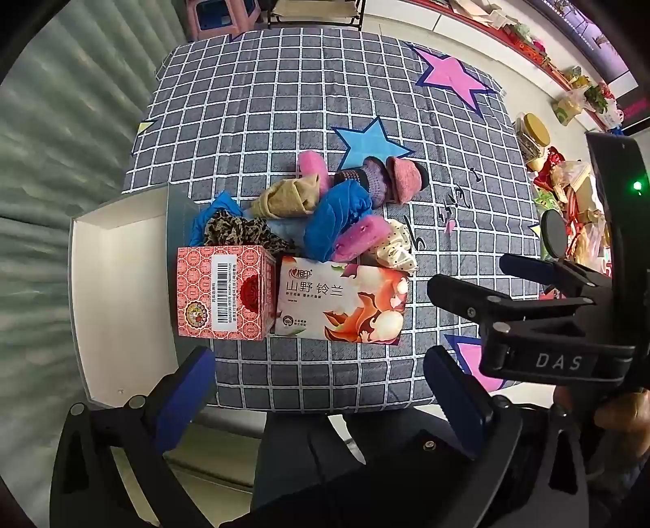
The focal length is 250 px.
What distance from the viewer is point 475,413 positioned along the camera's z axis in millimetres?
64

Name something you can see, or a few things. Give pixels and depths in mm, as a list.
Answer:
- white open box [118, 293]: 316 mm

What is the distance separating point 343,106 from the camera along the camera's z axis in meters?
0.345

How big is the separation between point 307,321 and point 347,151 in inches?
10.18

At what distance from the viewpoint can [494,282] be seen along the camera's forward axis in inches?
14.04

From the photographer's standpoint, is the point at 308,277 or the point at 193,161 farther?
the point at 193,161

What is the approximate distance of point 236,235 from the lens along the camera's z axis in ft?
0.808

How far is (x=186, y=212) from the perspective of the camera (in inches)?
11.06

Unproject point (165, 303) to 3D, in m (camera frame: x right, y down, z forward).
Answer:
(-0.229, 0.040, 0.321)

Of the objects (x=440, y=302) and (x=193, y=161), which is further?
(x=193, y=161)

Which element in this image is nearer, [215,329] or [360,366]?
[215,329]

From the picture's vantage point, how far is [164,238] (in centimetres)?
32.3

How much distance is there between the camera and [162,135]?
1.073 feet

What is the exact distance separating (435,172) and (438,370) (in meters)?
0.361

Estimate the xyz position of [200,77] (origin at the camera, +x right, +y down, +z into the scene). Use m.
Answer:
(-0.234, -0.391, 0.330)

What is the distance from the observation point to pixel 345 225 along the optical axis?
27.2 cm

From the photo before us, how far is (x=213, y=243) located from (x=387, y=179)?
23.5 centimetres

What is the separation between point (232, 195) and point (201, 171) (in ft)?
0.242
